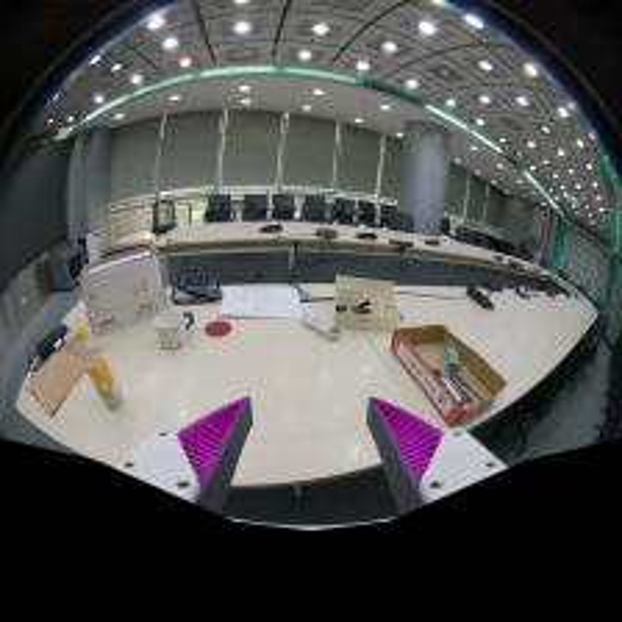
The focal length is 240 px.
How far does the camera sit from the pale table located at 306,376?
approx. 0.599 meters

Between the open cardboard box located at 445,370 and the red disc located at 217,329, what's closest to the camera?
the open cardboard box

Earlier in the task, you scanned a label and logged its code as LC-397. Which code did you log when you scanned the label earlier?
LC-397

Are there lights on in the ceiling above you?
Yes, many are on.

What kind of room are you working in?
You are in a large conference room with long pale tables and rows of chairs.

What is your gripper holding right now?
Nothing, it's empty.

